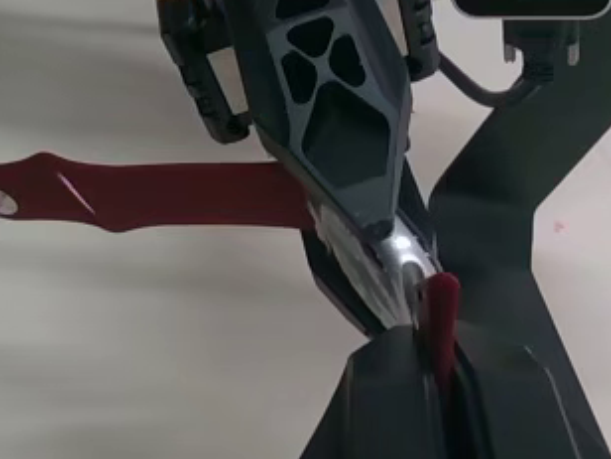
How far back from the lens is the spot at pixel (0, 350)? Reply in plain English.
Close to 21.5 cm.
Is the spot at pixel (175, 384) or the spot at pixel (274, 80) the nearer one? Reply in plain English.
Closer: the spot at pixel (274, 80)
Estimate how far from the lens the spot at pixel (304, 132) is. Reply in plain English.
It's 13.6 cm away.
